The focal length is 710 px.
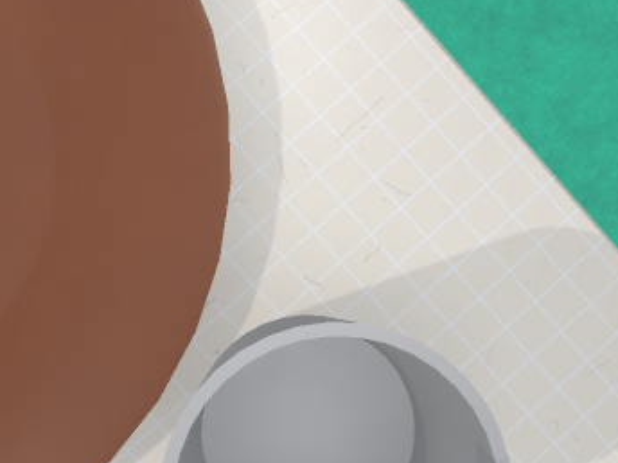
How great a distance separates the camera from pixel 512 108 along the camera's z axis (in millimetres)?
1129

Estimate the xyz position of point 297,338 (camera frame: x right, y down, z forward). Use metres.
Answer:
(-0.003, 0.023, 0.147)

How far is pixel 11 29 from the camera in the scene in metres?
0.228

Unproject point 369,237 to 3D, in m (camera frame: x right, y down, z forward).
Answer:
(0.020, 0.002, 0.235)

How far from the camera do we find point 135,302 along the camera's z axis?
21.3cm

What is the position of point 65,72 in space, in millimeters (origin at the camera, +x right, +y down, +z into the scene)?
(-77, -49, 226)

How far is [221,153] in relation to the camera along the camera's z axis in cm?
21.6

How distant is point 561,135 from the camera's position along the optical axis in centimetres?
113.1

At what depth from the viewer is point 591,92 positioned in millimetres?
1142

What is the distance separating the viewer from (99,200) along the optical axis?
0.723ft

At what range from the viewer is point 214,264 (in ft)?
0.696

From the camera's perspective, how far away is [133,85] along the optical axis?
0.727 feet
